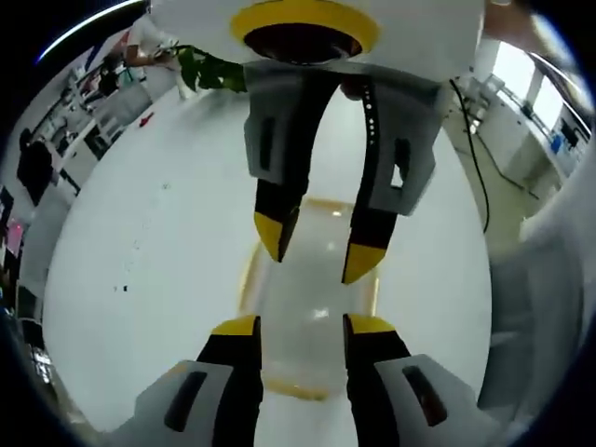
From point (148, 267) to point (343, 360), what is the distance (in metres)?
0.30

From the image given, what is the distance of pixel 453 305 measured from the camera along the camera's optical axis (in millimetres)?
192

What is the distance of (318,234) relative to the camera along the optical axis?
25.2 centimetres

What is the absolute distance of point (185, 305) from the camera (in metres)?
0.21

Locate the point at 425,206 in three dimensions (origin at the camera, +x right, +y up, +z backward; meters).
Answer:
(0.193, 0.029, -0.269)

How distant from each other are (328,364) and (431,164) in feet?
0.69

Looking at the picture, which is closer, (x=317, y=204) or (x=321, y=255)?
(x=321, y=255)

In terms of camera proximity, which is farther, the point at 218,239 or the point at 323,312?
the point at 218,239

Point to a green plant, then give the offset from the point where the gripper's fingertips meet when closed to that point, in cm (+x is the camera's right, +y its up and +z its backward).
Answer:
[209,70], offset (-22.3, 42.5, -20.5)

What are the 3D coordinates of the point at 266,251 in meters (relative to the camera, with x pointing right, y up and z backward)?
(-0.045, -0.034, -0.242)

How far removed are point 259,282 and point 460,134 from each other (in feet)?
8.88

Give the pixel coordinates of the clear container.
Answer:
[312, 307]

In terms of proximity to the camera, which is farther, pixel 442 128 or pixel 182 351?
pixel 442 128

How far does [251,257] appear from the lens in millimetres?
239

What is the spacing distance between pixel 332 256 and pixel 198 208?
0.21 meters

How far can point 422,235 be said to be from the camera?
0.24 meters

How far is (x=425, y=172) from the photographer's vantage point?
7.2cm

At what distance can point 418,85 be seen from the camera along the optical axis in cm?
5.0

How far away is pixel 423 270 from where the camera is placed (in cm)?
22.1
